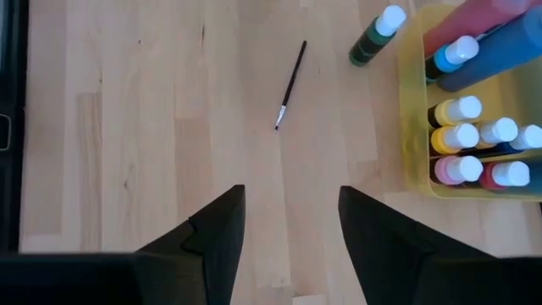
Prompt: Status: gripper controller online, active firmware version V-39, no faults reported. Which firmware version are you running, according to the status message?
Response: Version V-39

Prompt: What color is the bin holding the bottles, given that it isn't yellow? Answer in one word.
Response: Yellow

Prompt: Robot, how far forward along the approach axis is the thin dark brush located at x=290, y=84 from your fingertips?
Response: 12 inches

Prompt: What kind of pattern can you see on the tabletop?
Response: The tabletop has a light wood grain pattern with visible plank seams.

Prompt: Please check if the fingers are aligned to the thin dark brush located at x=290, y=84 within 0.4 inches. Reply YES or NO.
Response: NO

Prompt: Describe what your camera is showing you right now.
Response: My gripper is above a light wooden table with a thin paintbrush, a dark green bottle with a white cap, and a yellow bin full of colorful bottles.

